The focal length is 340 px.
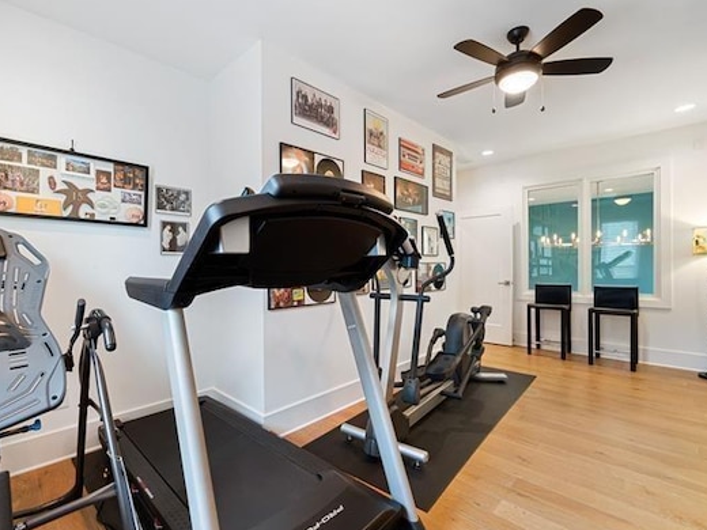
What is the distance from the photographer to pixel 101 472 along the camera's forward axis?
6.31 ft

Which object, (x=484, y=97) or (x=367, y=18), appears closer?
(x=367, y=18)

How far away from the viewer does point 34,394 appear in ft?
4.22

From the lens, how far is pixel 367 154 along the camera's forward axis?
3.28 metres

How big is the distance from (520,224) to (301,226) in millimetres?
5227

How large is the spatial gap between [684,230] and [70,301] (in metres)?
6.08

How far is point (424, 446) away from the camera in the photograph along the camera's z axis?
2301 mm

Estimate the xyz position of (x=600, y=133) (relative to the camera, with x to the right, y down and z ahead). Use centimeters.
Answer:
(305, -164, 441)

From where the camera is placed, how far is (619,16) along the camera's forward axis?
233 centimetres

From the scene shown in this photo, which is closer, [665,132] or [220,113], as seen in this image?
[220,113]

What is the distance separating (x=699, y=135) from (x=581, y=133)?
1154 millimetres

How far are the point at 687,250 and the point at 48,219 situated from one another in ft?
20.2

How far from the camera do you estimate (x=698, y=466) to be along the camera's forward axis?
7.04 ft

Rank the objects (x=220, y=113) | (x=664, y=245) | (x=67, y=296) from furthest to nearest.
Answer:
(x=664, y=245) → (x=220, y=113) → (x=67, y=296)

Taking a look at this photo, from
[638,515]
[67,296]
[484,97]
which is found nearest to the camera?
[638,515]

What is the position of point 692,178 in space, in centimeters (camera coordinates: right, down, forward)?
(388, -100, 413)

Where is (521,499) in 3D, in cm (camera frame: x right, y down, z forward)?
(86, 121, 180)

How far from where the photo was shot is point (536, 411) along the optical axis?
2888mm

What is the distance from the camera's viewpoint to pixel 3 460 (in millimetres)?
1881

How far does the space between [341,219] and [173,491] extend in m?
1.58

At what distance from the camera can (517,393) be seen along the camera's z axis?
3277 mm

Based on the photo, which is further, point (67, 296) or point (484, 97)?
point (484, 97)

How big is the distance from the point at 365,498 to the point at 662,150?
17.2ft
